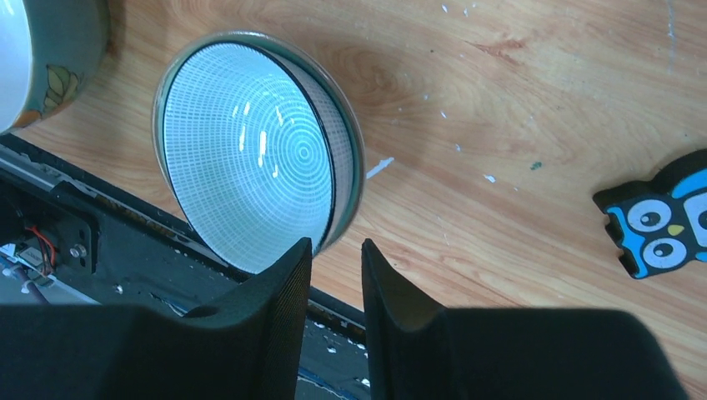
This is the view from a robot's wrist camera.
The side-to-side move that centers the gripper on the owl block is 6.1 inches to the right.
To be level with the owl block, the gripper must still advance 1.1 inches.
